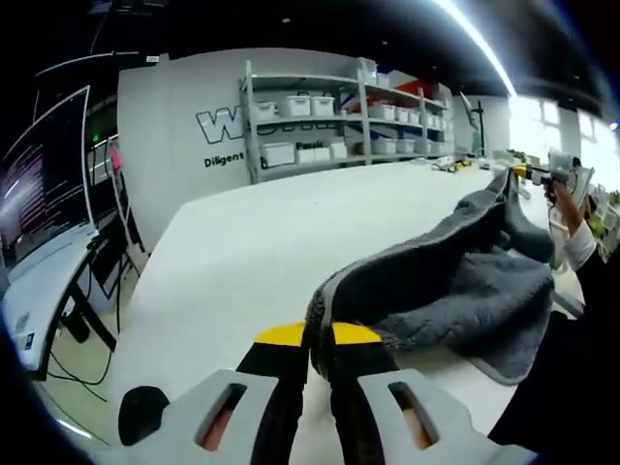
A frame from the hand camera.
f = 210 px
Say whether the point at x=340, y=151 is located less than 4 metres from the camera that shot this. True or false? True.
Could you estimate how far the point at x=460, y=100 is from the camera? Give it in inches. Around 145.6 inches.
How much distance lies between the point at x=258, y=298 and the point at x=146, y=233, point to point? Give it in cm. Around 265.1 centimetres, point to point.
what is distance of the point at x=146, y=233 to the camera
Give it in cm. Estimated at 195.0 centimetres.
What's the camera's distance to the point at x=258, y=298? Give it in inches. It's about 9.6 inches away.
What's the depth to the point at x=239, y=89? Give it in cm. The depth is 212.1 centimetres.
